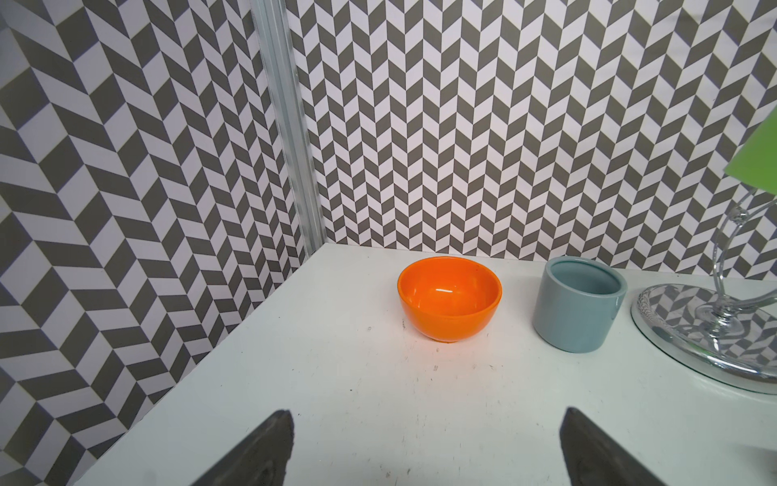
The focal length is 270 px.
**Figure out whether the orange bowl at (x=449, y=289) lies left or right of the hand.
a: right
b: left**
a: right

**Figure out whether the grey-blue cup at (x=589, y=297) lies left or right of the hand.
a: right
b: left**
a: right

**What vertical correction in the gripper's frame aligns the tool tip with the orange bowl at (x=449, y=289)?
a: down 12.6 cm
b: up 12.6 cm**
a: down 12.6 cm

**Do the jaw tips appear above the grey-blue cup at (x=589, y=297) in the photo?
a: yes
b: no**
b: no

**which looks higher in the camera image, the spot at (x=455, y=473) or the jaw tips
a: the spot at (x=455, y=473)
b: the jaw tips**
b: the jaw tips

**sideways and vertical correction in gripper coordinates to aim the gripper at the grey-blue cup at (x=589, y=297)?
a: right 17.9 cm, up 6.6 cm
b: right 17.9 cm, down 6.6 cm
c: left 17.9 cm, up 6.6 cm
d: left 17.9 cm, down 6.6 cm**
b: right 17.9 cm, down 6.6 cm

